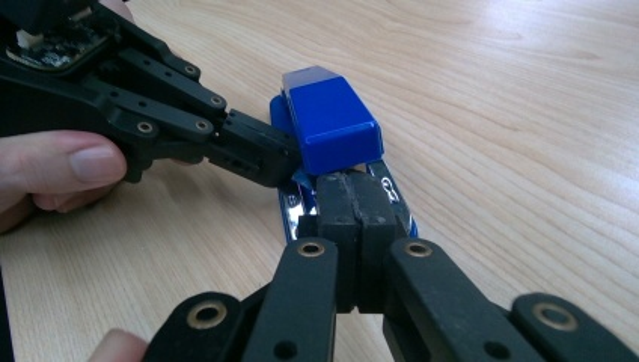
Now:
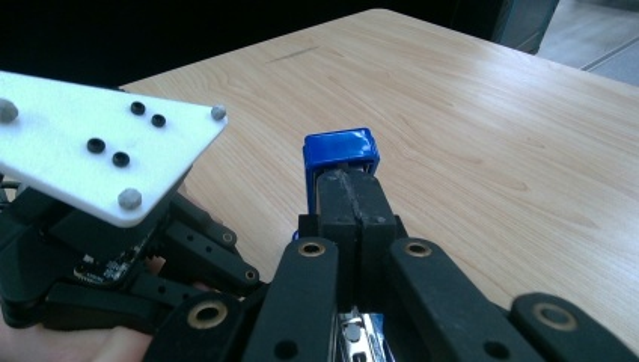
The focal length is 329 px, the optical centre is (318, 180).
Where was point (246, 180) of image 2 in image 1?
[222, 71]
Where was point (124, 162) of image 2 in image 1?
moved
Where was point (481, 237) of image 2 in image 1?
[471, 83]
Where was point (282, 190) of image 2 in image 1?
[260, 74]
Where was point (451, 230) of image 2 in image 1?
[438, 81]
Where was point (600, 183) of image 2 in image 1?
[604, 20]
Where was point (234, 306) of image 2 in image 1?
on the gripper
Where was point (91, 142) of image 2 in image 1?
moved
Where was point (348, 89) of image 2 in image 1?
out of view
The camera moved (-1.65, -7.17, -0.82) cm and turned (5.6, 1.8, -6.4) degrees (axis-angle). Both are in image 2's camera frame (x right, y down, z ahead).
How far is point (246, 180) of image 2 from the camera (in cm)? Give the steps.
Match in image 1: (222, 71)
Lens distortion: small
With the camera's turn undone = (222, 71) rotated by (-5.6, -1.8, 6.4) degrees = (224, 95)
Shift in y = 95 − 180 = -85 px
Pixels from centre = 95 − 180 = -85 px
Depth = (focal length × move down − pixels from centre × move ahead) ÷ shift = (329 × (-7.17) − (-85) × (-0.82)) ÷ (-85) = (-2358.93 − 69.7) ÷ (-85) = -2428.63 ÷ (-85) = 28.6 cm
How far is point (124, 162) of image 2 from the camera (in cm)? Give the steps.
Match in image 1: it moved, so can't triangulate
Depth ≈ 8.9 cm
